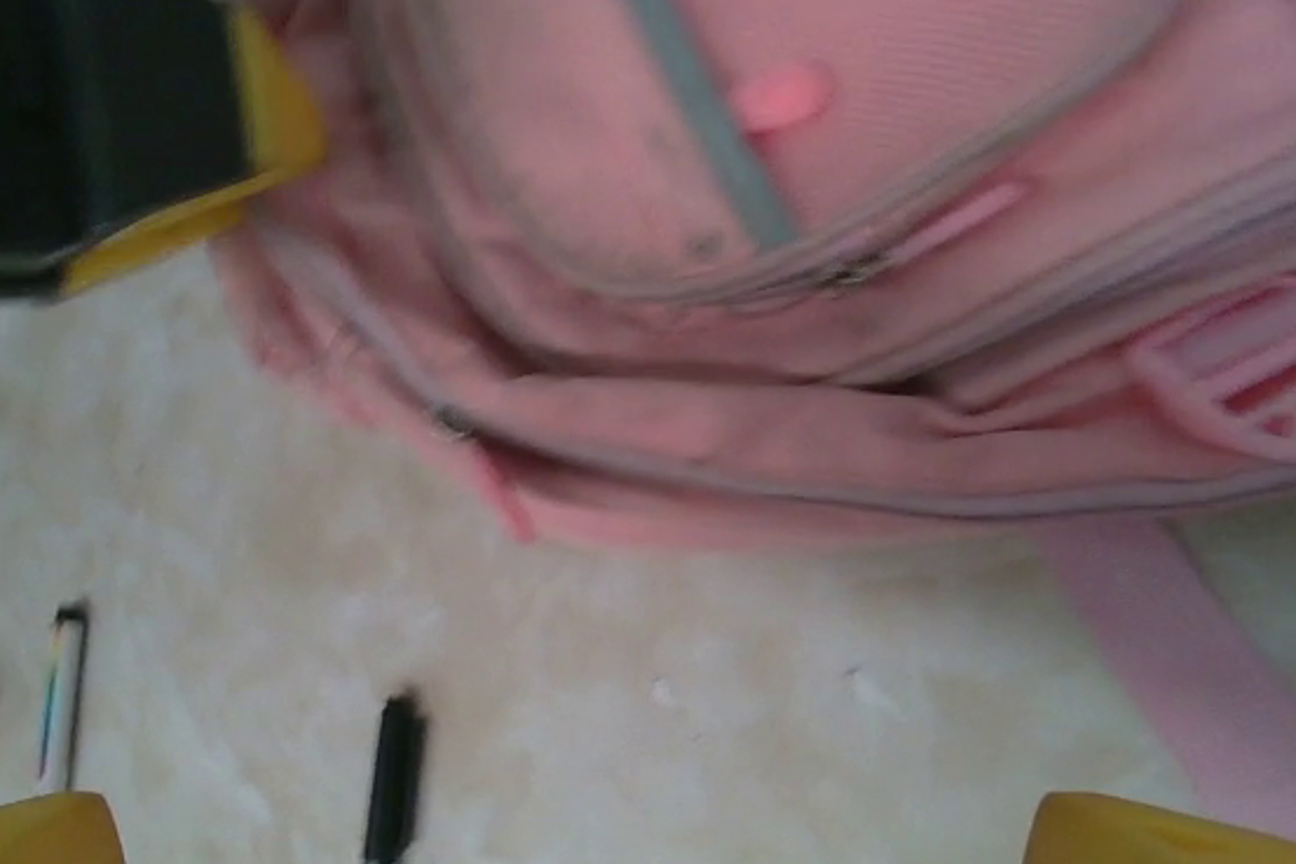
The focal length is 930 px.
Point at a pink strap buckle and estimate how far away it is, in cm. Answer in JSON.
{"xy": [1233, 366], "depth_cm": 17.1}
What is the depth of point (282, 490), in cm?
32.0
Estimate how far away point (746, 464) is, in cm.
19.5
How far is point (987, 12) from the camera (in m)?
0.177
